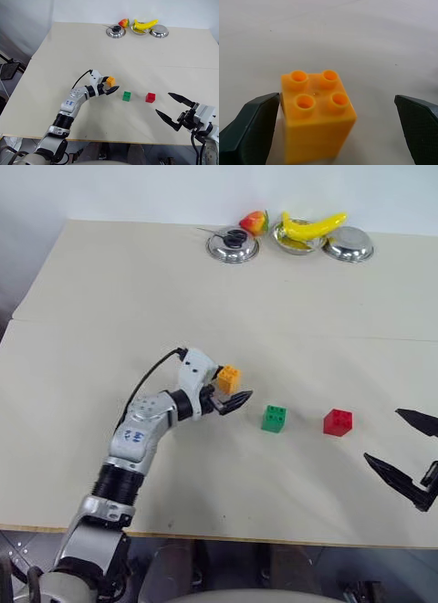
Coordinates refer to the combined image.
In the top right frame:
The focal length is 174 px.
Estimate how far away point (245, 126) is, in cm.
6.2
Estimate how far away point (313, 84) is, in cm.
9.3
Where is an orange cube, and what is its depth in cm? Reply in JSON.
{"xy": [318, 115], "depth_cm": 8.3}
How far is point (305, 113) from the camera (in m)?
0.079
